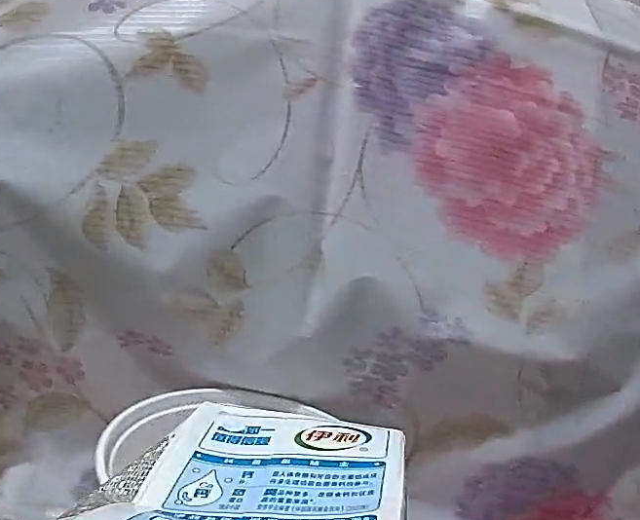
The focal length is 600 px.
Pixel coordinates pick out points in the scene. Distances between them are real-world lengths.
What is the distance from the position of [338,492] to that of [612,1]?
0.35 m

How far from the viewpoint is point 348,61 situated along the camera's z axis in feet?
1.01

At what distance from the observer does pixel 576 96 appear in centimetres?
31.3

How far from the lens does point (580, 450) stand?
1.101 ft

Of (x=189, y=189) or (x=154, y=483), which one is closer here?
(x=154, y=483)

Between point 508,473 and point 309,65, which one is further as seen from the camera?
point 508,473

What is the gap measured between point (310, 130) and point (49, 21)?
15.3cm

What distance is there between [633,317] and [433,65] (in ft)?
0.58

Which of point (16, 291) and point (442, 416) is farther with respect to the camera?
point (442, 416)

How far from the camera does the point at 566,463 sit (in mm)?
340

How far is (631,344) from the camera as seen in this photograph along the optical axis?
1.038 ft

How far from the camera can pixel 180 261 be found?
0.30 m

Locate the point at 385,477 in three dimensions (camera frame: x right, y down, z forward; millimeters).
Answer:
(17, 51, 136)

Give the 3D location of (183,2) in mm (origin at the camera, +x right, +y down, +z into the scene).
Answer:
(-66, -143, 300)

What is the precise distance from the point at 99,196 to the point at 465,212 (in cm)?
18.9

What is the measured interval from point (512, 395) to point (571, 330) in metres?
0.05

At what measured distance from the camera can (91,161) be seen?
0.957 feet

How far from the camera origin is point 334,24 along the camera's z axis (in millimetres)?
308

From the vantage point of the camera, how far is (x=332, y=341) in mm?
320

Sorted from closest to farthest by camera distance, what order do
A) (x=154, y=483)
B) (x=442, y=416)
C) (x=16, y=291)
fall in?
(x=154, y=483) → (x=16, y=291) → (x=442, y=416)

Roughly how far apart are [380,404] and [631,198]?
19.1cm

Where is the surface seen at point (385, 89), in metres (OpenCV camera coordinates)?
(0.036, -0.092, 0.310)

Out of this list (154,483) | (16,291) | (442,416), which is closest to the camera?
(154,483)
